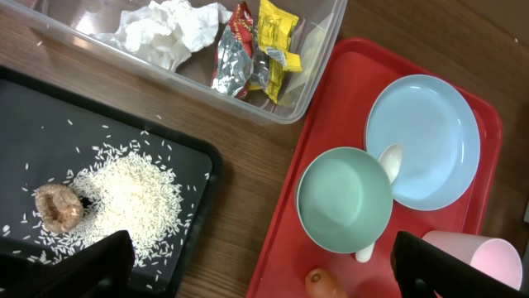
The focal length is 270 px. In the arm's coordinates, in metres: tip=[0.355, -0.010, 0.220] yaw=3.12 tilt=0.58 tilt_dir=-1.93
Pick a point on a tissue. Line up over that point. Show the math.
Tissue: pixel (169, 29)
Spot straight below the gripper: (221, 193)
Gap right in the picture ≈ -0.060 m
Gap up in the picture ≈ 0.165 m
Picture right, in the arm's axes = (cos(yaw), sin(yaw)) = (cos(3.12), sin(3.12)) = (-1.000, 0.022)
Picture up, in the arm's axes = (-sin(yaw), cos(yaw)) = (-0.022, -1.000)
Move = gap right × picture right + gap up × picture up = -0.060 × (-1.000, 0.022) + 0.165 × (-0.022, -1.000) = (0.056, -0.166) m
Target = tip + move = (0.355, -0.010) + (0.056, -0.166) = (0.411, -0.176) m
Distance to move = √(0.056² + (-0.166)²) = 0.175 m
Already lined up (within 0.02 m)? 0.175 ≥ 0.02, so no
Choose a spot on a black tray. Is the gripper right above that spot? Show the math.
Black tray: pixel (41, 139)
Spot straight below the gripper: (221, 193)
Gap right in the picture ≈ -0.192 m
Gap up in the picture ≈ 0.057 m
Picture right, in the arm's axes = (cos(yaw), sin(yaw)) = (cos(3.12), sin(3.12)) = (-1.000, 0.022)
Picture up, in the arm's axes = (-sin(yaw), cos(yaw)) = (-0.022, -1.000)
Move = gap right × picture right + gap up × picture up = -0.192 × (-1.000, 0.022) + 0.057 × (-0.022, -1.000) = (0.191, -0.061) m
Target = tip + move = (0.355, -0.010) + (0.191, -0.061) = (0.546, -0.071) m
Distance to move = √(0.191² + (-0.061)²) = 0.201 m
Lined up (within 0.02 m)? 0.201 ≥ 0.02, so no
